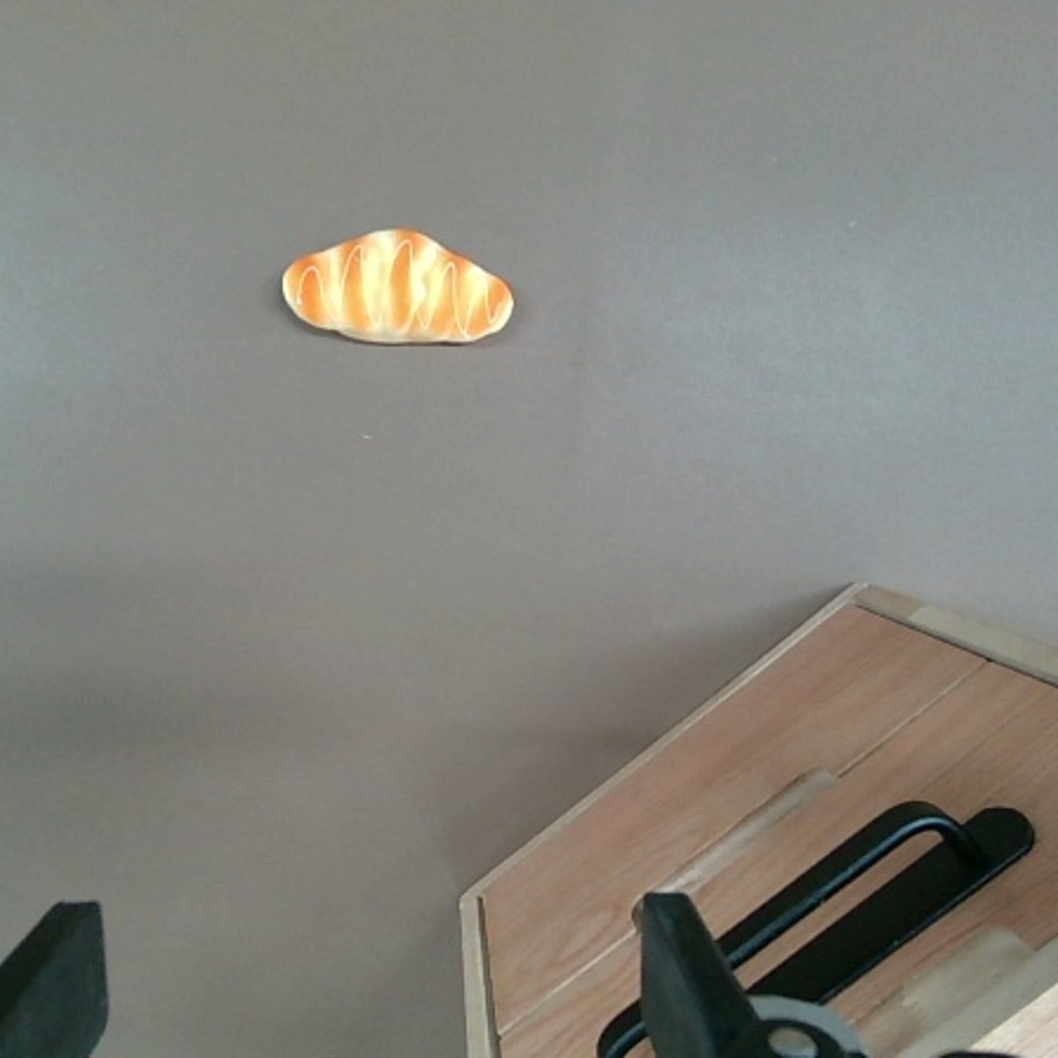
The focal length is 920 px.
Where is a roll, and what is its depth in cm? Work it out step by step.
Location: (394, 286)
Edge pixels: (281, 287), (507, 287)
Apparent span = 507 - 281 = 226 px
Physical span ~ 13.7 cm
Depth = focal length * physical span / apparent span = 920 * 13.7 / 226 = 55.8 cm
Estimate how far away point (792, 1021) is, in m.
0.108
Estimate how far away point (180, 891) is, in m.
0.618
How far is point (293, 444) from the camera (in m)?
0.575
